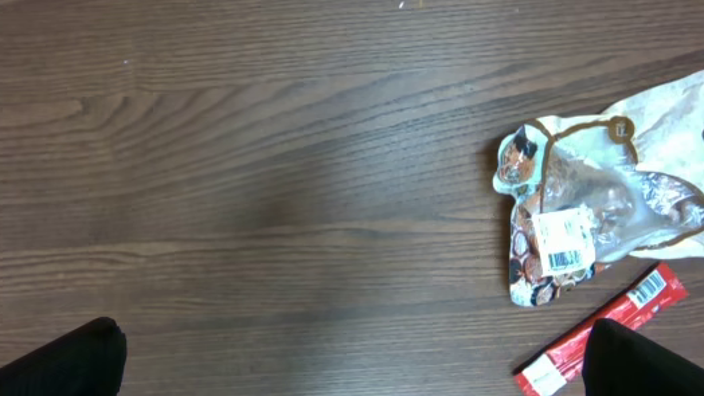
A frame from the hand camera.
**Question:** What distance is there between point (x=579, y=199) and point (x=597, y=310)? Use centimeters. Just the number.
**Answer:** 10.4

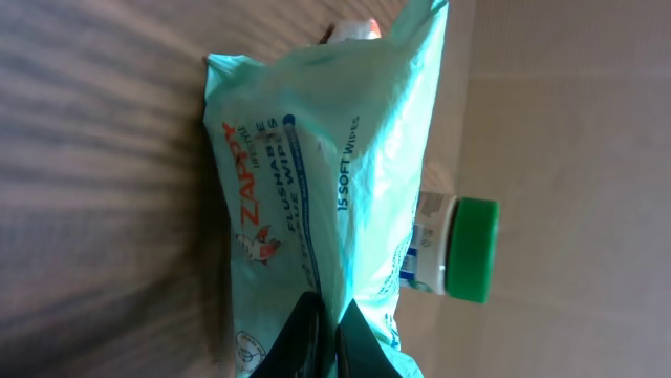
**Question:** What distance is there between point (x=41, y=163) and point (x=117, y=48)? Use centimeters. Just the number.
**Answer:** 3.4

